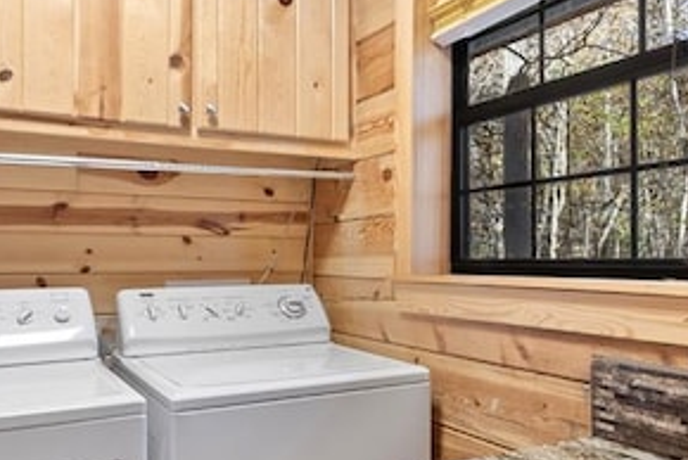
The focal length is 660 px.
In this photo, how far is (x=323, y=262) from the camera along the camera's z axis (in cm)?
245

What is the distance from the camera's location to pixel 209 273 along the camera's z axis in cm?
231

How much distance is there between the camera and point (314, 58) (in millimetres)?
2179

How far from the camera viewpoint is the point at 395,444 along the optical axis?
1.68 metres

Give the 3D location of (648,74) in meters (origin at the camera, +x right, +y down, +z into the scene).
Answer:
(0.67, -0.34, 1.53)

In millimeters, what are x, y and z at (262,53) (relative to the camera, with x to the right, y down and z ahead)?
(-261, -543, 2083)

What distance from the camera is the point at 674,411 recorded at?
4.02 ft

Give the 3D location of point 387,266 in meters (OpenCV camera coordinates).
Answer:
(0.14, 0.12, 2.10)

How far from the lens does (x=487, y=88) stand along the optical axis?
2011mm

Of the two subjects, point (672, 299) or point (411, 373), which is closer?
point (672, 299)

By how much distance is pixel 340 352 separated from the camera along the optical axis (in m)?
2.04

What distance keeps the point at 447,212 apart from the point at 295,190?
26.1 inches

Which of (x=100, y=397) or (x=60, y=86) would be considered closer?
(x=100, y=397)

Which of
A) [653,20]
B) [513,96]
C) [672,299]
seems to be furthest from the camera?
[513,96]

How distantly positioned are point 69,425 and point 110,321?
2.75 ft

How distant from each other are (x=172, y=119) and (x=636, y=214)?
126 cm

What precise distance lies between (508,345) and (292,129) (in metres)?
0.96

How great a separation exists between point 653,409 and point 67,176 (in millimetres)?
1769

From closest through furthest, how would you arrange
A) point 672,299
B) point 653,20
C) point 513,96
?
point 672,299
point 653,20
point 513,96

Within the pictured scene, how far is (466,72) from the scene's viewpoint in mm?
2069

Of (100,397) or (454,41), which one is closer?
(100,397)

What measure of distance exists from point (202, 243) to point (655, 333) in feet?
4.95

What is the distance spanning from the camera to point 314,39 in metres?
2.18
